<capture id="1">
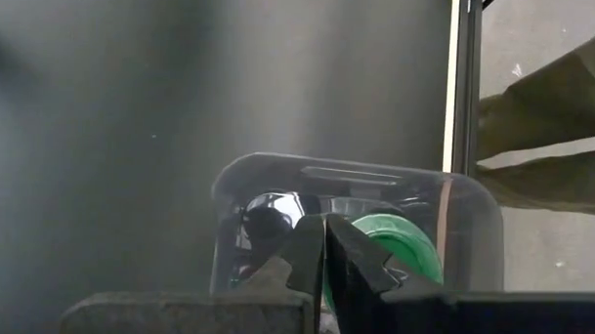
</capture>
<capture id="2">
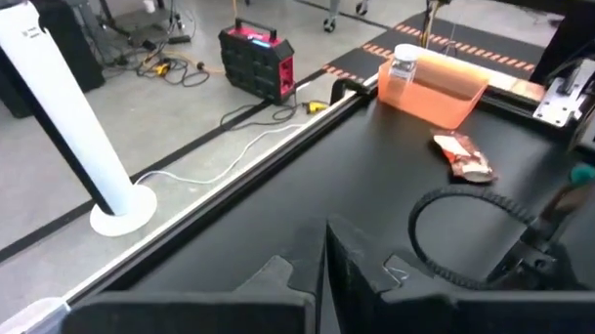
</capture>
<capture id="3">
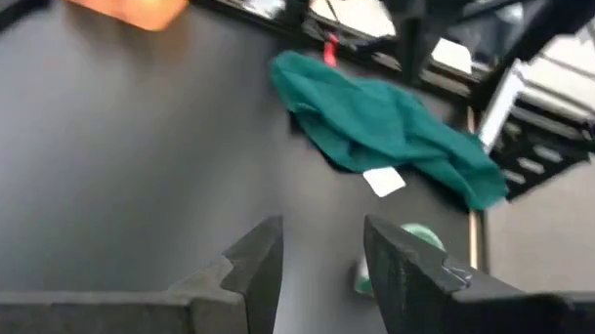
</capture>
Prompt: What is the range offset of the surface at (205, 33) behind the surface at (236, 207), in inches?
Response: 6.2

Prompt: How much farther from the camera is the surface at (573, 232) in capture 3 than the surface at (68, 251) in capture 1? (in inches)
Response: 49.1

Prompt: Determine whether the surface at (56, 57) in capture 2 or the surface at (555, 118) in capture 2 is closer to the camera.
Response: surface at (555, 118) in capture 2

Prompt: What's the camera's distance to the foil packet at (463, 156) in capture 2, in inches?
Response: 20.5

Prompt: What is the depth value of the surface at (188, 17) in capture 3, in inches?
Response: 21.6

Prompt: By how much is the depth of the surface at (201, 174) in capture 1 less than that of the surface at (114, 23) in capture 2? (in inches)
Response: 105.1

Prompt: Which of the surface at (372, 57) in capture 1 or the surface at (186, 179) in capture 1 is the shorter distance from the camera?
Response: surface at (186, 179) in capture 1

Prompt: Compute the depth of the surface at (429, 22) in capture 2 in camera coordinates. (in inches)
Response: 42.8

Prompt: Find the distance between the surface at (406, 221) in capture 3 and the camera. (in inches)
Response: 16.5

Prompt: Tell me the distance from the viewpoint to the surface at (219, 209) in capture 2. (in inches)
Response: 18.4

